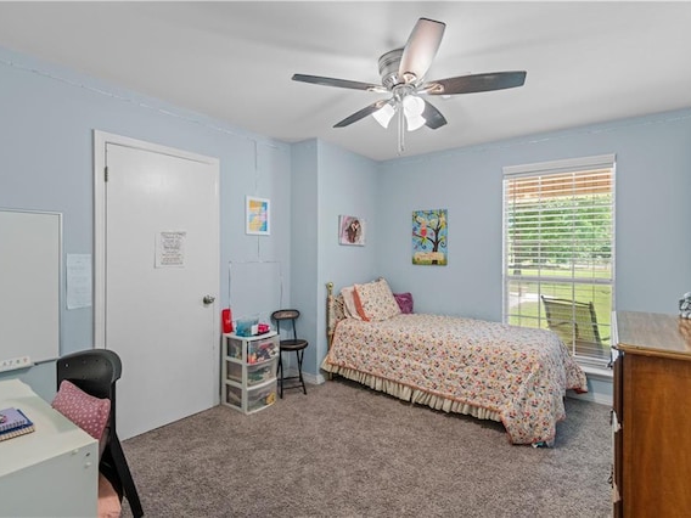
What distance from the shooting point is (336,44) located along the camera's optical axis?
2.05m

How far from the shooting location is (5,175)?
2.18 meters

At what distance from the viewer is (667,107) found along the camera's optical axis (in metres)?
2.88

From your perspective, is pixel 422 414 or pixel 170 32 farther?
pixel 422 414

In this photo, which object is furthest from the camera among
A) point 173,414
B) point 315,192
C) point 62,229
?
point 315,192

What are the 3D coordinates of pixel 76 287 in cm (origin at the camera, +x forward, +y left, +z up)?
(247, 177, -19)

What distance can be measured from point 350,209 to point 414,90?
2277 mm

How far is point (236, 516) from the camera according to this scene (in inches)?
75.5

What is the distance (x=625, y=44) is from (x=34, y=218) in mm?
3580

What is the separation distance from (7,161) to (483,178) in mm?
3851

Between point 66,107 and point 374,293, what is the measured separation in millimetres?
2999

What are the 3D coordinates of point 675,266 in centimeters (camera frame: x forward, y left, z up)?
(297, -271, -7)

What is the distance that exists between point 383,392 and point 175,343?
1.89 m

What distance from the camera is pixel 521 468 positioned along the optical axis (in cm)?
229

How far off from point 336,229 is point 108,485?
9.69 feet

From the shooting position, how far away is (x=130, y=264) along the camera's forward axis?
2.72 metres

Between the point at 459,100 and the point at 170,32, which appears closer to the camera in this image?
the point at 170,32

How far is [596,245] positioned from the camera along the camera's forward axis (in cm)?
332

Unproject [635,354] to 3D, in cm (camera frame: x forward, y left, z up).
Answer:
(130, -104, -34)

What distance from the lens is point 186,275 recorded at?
3.05 metres

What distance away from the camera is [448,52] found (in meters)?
2.12

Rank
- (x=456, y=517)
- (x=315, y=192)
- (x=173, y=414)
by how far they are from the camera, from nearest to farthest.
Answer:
(x=456, y=517) < (x=173, y=414) < (x=315, y=192)

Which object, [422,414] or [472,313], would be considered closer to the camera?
[422,414]
